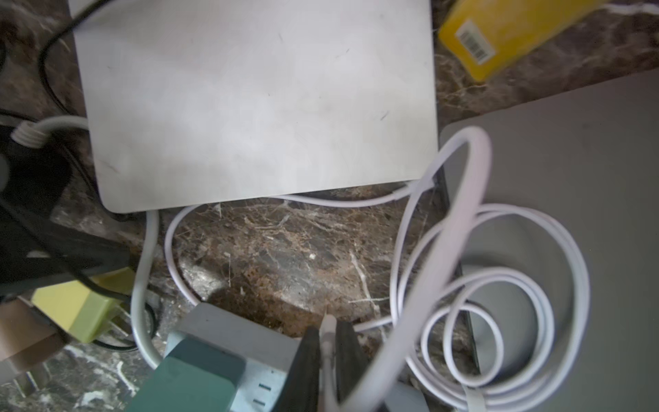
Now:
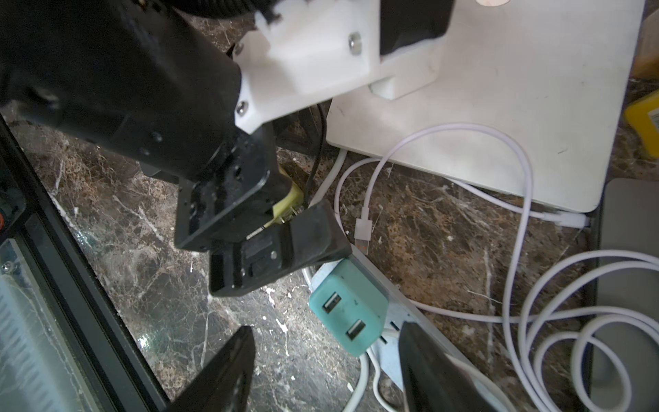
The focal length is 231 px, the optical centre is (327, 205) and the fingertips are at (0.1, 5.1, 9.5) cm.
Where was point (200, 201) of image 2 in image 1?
out of view
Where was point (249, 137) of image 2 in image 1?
out of view
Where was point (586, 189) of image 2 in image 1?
[422, 146]
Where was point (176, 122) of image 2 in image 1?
out of view
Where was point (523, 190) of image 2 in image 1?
[359, 179]
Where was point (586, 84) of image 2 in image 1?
[386, 17]
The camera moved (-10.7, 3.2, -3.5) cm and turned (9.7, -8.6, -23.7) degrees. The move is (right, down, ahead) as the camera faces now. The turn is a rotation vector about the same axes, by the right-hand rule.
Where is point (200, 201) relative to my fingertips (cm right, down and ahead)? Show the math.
Match in image 1: out of view, so can't triangulate
Depth by eye: about 10.3 cm
Right of the camera = (x - centre x) * depth / focal length = (200 - 327) * 10.3 / 231 = -5.7 cm
Down from the camera = (y - centre y) * depth / focal length = (201 - 205) * 10.3 / 231 = -0.2 cm
From the fingertips = (right, down, depth) - fingertips = (-5.7, -0.2, 10.3) - (0.1, 5.1, 9.5) = (-5.8, -5.3, 0.8) cm
Between the fingers? no
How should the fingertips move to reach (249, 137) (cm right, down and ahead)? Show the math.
Match in image 1: out of view, so can't triangulate
Depth by eye: about 9.4 cm
Right of the camera: about -3.2 cm
Down from the camera: about -2.6 cm
From the fingertips = (right, down, depth) - fingertips = (-3.2, -2.6, 9.4) - (0.1, 5.1, 9.5) = (-3.3, -7.7, -0.1) cm
Between the fingers? no
